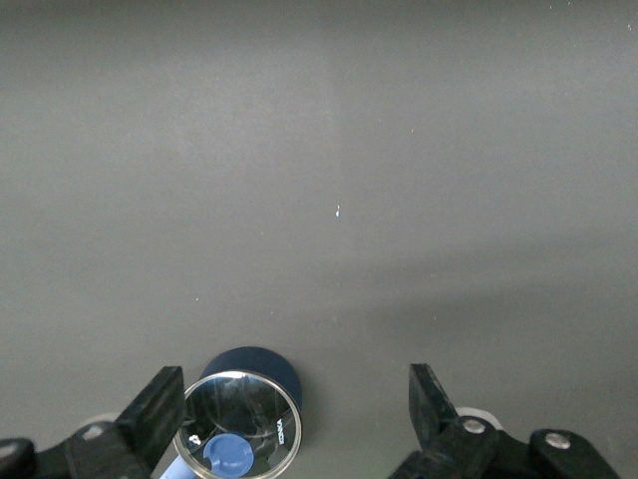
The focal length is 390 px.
Q1. To line the hand up with the blue utensil at pixel (228, 454), how far left or right, and how far up or down? Use a full sentence.
A1. The horizontal and vertical correction to target the blue utensil at pixel (228, 454) is 10.3 centimeters left and 21.8 centimeters down.

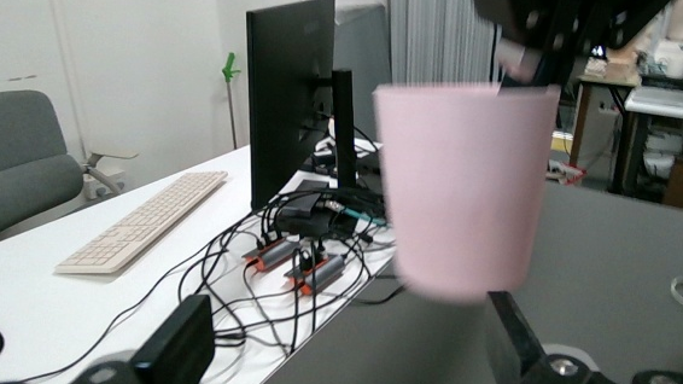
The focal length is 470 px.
Q2. To line the hand up with the cup, how far left or right, and how far up or down? Use a full sentence.
A2. The horizontal and vertical correction to target the cup is 4.8 centimeters right and 3.8 centimeters up.

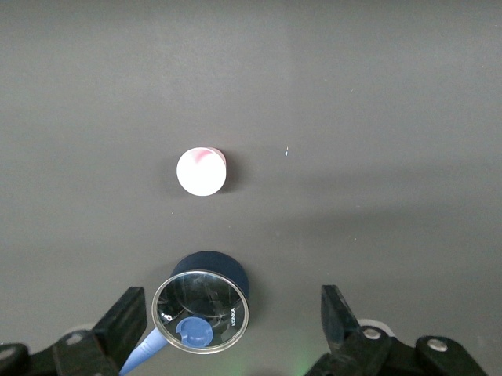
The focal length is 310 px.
Q3. To line the hand up with the blue saucepan at pixel (202, 306), how far left or right, and how far up or down? Use a full sentence.
A3. The horizontal and vertical correction to target the blue saucepan at pixel (202, 306) is 7.9 centimeters left and 17.0 centimeters down.

